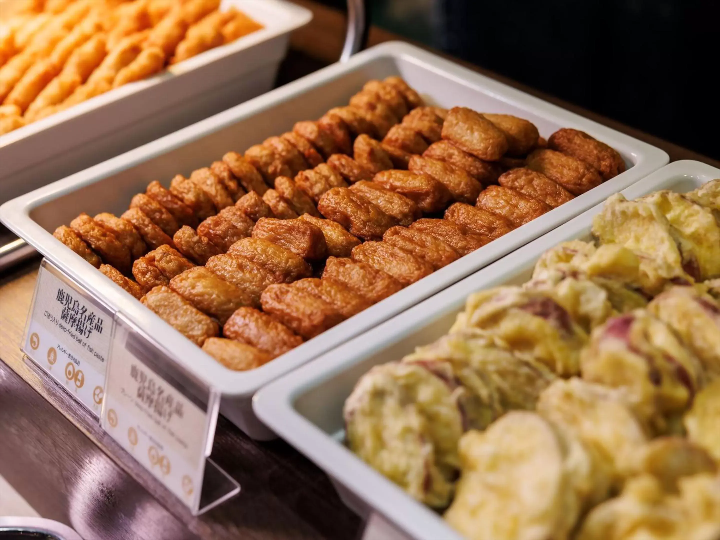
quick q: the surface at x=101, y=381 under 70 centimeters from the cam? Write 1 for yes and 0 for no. 0
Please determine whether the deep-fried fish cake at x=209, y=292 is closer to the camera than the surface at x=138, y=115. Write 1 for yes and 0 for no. 1
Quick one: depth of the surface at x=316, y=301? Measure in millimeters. 858 millimeters
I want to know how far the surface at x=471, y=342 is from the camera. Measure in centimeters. 76.0 centimeters
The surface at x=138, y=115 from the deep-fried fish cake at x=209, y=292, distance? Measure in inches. 11.3 inches
